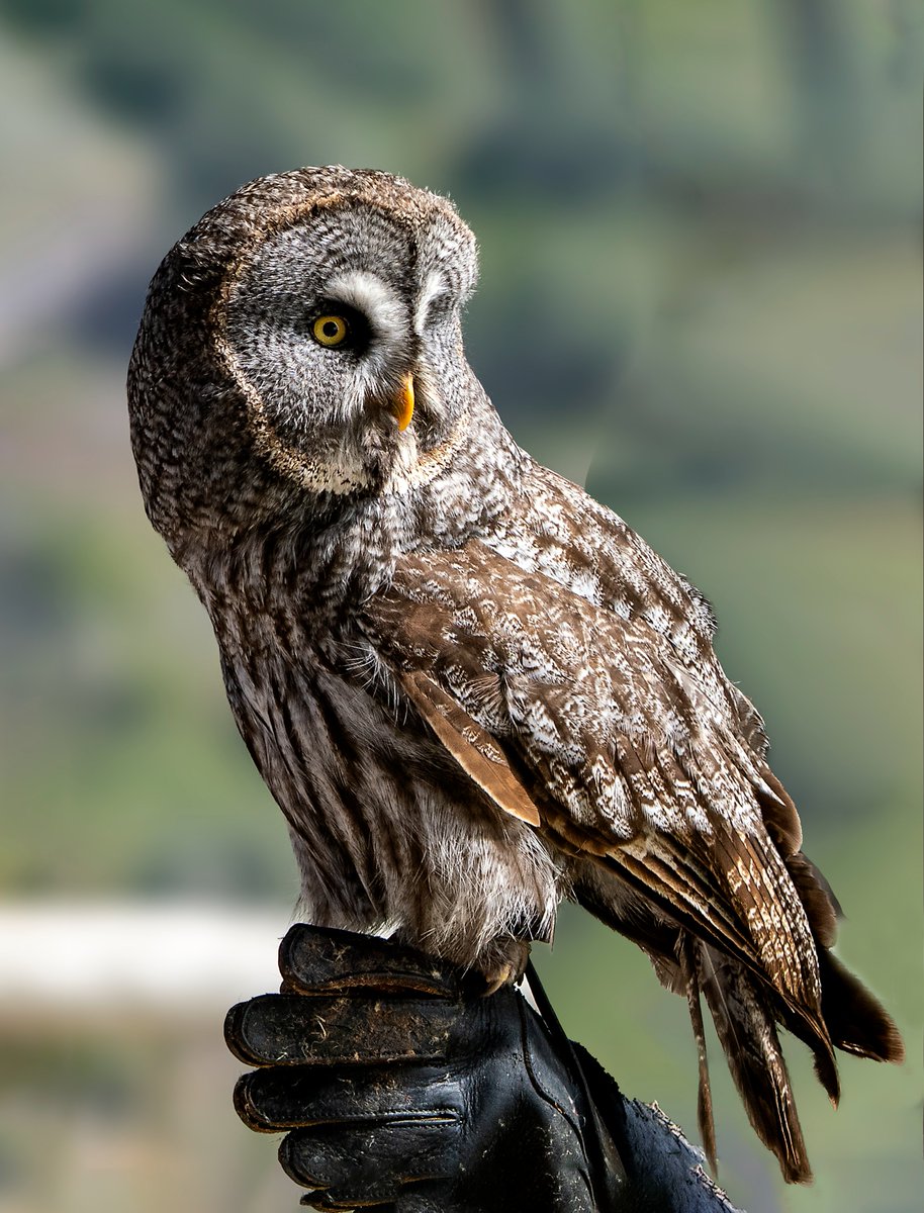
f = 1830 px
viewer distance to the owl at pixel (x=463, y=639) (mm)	931
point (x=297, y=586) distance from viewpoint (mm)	959
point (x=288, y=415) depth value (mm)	936
